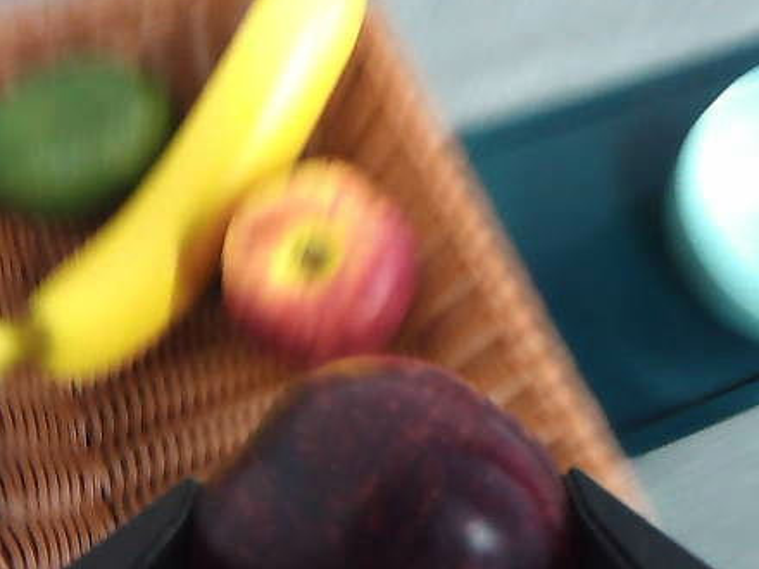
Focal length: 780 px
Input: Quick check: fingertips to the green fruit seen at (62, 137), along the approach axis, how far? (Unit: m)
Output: ~0.184 m
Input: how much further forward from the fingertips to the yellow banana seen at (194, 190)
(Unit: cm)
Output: ~18.0 cm
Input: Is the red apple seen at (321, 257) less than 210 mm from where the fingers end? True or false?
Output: true
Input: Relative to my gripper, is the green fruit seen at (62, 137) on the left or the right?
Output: left
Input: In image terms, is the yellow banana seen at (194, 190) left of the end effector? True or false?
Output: true
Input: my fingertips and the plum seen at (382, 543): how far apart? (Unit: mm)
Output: ~27 mm
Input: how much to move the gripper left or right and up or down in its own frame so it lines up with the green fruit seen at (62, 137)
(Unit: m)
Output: left 0.118 m and up 0.030 m
